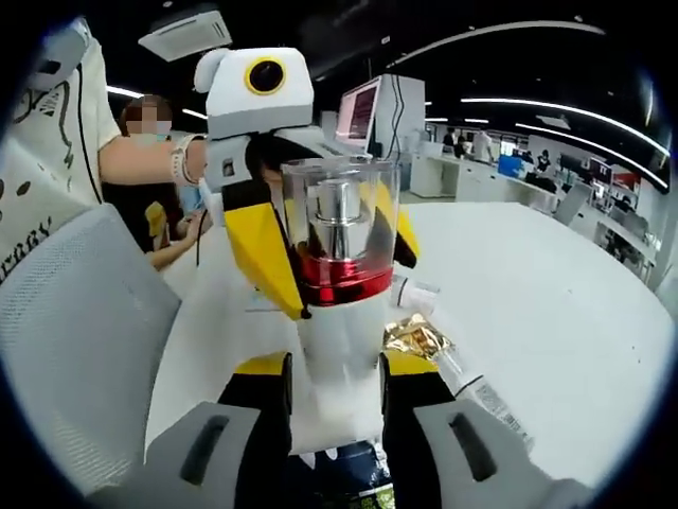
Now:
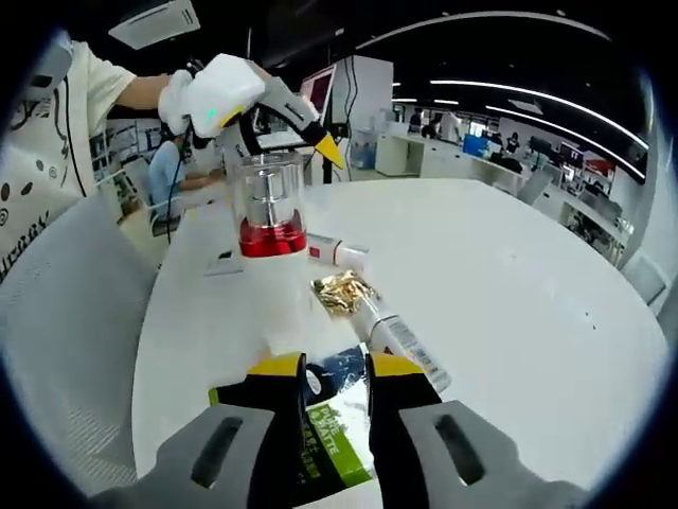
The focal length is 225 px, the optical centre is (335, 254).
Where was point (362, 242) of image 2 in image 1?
[428, 279]
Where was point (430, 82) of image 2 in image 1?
[461, 100]
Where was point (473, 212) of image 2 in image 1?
[525, 240]
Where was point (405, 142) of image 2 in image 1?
[439, 163]
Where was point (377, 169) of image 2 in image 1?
[412, 190]
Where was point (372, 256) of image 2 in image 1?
[438, 295]
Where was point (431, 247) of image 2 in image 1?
[496, 283]
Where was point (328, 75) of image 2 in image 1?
[373, 89]
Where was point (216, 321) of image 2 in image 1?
hidden
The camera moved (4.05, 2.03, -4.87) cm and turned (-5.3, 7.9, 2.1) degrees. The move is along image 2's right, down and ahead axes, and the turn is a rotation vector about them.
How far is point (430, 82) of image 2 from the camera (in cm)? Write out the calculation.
In image 1: (461, 100)
Lens distortion: too large to triangulate
Depth by eye ≈ 368.8 cm
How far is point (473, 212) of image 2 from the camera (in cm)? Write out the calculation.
In image 1: (525, 240)
Lens distortion: too large to triangulate
Depth by eye ≈ 50.7 cm
